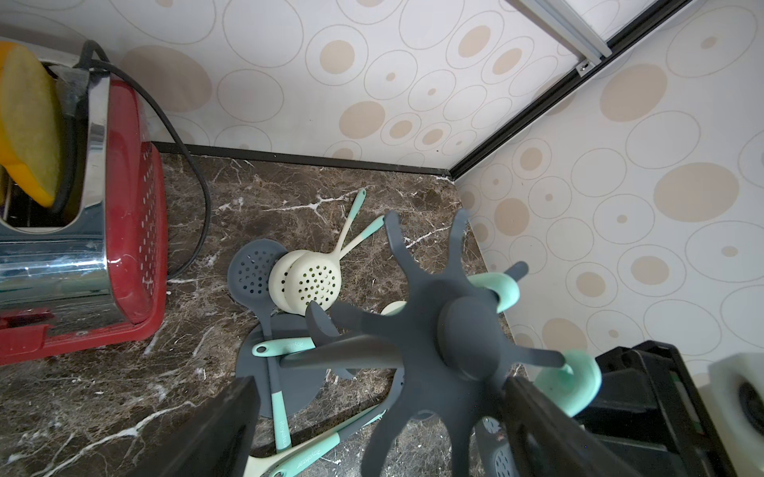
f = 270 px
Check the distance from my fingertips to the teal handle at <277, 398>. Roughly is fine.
0.37 meters from the fingertips.
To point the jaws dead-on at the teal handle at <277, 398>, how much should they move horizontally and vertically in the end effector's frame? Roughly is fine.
It's 0.15 meters left and 0.28 meters down in the gripper's frame.
